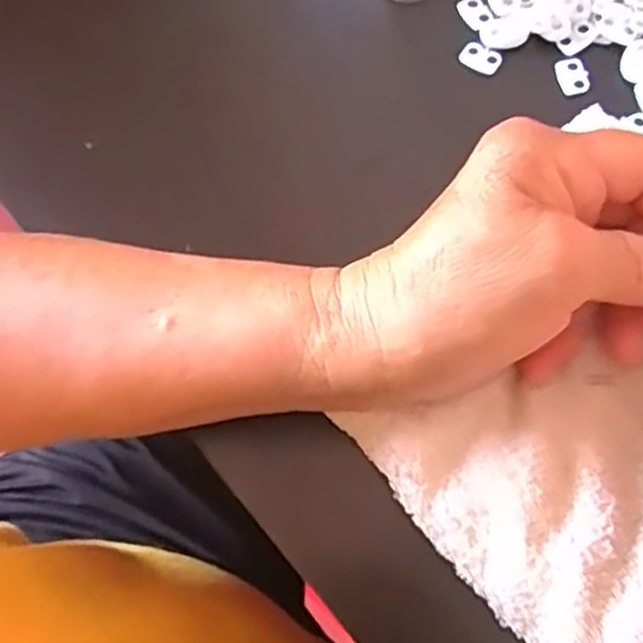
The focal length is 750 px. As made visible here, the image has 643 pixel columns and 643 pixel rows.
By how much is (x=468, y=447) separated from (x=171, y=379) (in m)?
0.104

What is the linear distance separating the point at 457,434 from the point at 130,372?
0.370ft

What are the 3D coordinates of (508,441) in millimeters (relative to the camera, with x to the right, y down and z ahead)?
(66, 42, 262)

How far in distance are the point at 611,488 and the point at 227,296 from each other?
5.71 inches

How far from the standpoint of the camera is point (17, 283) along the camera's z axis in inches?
10.32

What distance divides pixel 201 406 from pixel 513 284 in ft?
0.362

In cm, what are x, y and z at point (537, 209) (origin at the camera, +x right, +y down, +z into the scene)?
(6.3, -3.2, 21.1)

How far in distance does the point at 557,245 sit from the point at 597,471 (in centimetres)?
9.2

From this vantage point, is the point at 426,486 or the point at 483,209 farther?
the point at 426,486

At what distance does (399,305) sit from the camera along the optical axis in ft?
0.730

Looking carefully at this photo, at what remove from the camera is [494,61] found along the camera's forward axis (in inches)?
13.23

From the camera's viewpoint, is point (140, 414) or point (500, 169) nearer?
point (500, 169)

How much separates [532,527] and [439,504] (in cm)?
3.2

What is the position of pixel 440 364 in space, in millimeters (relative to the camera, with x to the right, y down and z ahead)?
(36, 13, 226)

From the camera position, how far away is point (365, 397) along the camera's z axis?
0.249 m

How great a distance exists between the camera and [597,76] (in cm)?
32.8

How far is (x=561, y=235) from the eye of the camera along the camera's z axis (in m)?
0.209

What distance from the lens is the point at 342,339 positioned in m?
0.229

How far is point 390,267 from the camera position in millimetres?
227

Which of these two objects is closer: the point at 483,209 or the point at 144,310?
the point at 483,209

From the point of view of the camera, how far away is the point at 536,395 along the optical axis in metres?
0.263
